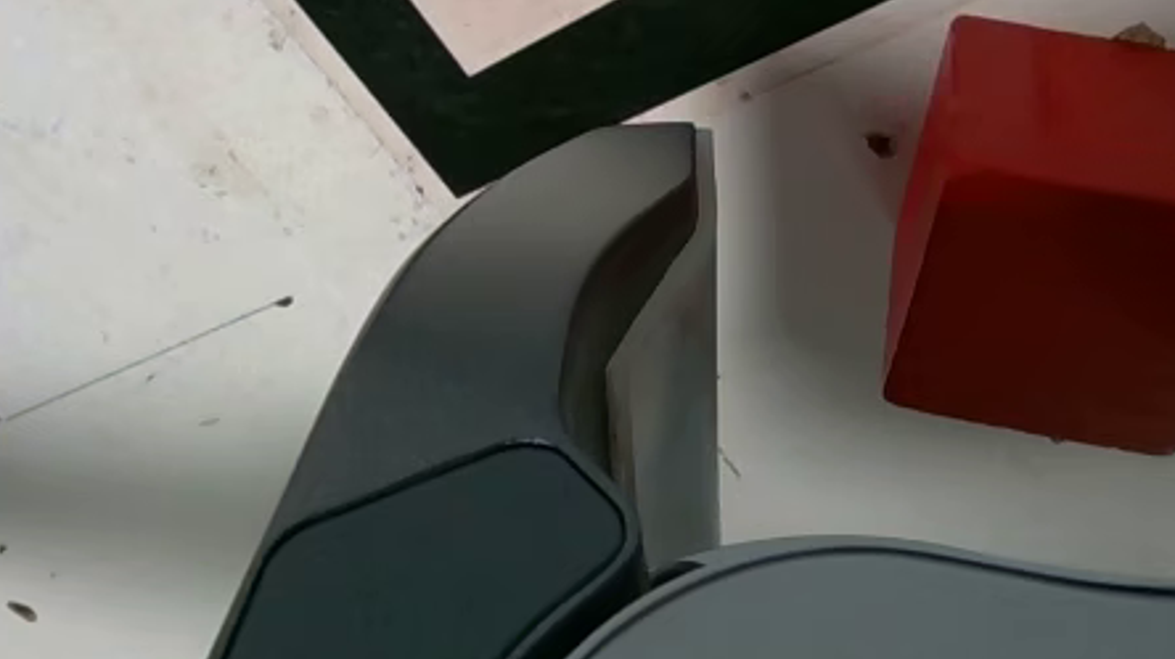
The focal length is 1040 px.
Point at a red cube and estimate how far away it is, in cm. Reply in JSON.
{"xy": [1094, 250], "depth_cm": 12.1}
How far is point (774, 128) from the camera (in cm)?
16.3
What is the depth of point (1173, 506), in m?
0.196
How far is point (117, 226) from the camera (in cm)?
20.8
